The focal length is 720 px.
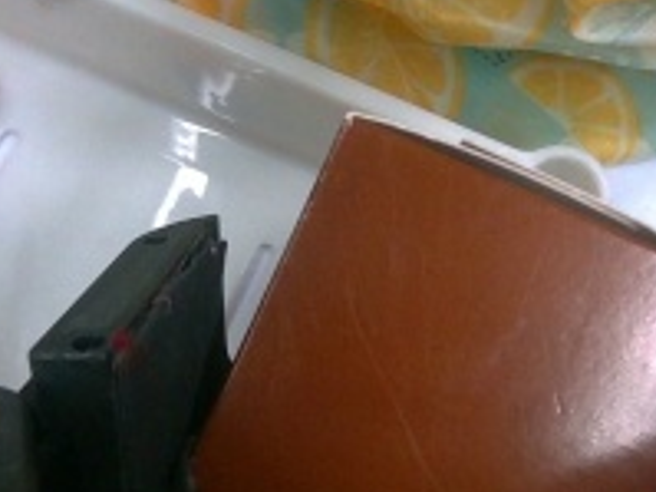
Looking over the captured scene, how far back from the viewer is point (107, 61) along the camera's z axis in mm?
160

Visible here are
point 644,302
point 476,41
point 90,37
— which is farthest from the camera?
point 90,37

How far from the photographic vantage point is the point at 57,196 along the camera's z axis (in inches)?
6.37

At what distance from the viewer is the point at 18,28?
163 millimetres

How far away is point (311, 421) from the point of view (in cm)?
7.4

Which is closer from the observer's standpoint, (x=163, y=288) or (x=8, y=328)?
(x=163, y=288)

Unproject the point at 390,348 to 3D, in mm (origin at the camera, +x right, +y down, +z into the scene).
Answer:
(6, 10, 73)

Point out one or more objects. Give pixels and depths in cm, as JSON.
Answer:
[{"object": "white tray", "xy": [60, 21], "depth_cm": 15.0}, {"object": "brown carton", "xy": [459, 447], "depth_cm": 7.1}]

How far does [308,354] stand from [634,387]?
0.033 m

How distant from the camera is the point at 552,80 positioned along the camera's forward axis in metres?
0.157

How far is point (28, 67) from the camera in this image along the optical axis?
16.9 cm

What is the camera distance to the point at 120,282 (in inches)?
3.29

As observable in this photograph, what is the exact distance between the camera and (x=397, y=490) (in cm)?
7.1

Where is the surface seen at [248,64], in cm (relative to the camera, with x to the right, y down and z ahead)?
(-1.4, -3.3, 13.0)

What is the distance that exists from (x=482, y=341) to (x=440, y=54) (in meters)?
0.094

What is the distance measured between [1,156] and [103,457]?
0.377 feet

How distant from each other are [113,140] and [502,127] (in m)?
0.087

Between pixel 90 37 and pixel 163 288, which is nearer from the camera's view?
pixel 163 288
